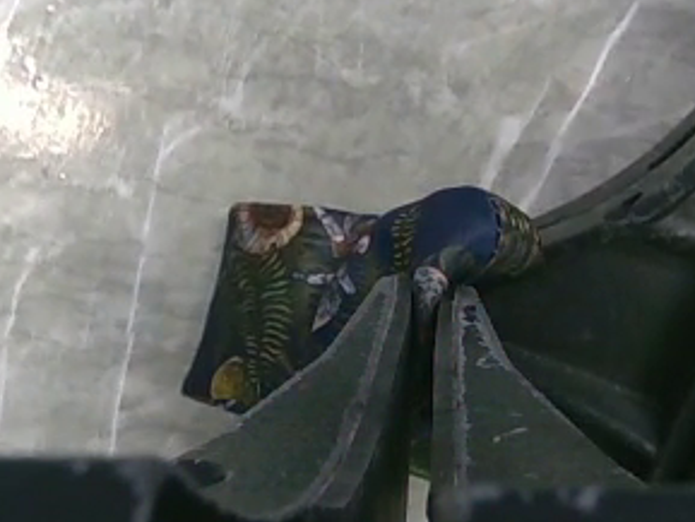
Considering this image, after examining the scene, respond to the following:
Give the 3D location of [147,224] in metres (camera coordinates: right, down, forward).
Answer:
(-0.042, -0.008, 0.208)

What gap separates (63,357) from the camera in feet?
0.668

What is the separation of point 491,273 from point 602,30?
0.114m

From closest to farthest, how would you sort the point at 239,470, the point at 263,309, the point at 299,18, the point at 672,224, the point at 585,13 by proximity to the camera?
the point at 239,470 < the point at 672,224 < the point at 263,309 < the point at 299,18 < the point at 585,13

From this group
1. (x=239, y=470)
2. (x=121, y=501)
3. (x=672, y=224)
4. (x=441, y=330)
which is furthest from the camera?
(x=672, y=224)

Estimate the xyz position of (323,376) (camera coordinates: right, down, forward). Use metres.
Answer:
(-0.002, 0.012, 0.105)

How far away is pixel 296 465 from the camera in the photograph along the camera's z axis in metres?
0.081

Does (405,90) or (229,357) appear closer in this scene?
(229,357)

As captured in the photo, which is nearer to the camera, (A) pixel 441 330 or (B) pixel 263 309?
(A) pixel 441 330

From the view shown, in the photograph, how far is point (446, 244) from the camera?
0.482 feet

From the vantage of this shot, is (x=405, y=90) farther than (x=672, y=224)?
Yes

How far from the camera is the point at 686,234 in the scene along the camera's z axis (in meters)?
0.153

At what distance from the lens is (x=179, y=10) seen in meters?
0.208

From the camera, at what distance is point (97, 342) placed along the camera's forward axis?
0.205 m

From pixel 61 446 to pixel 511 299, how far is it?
0.098 metres

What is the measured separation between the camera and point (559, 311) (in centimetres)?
17.2

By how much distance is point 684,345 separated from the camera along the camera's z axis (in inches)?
6.40

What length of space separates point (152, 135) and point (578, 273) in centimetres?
9.6

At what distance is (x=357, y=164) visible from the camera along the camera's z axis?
8.70 inches

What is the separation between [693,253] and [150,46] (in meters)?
0.122

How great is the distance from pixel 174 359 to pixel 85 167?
4.5cm

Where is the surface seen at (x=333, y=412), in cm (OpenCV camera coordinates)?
(-0.1, 1.5, 9.5)

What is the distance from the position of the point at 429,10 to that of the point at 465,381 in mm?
144
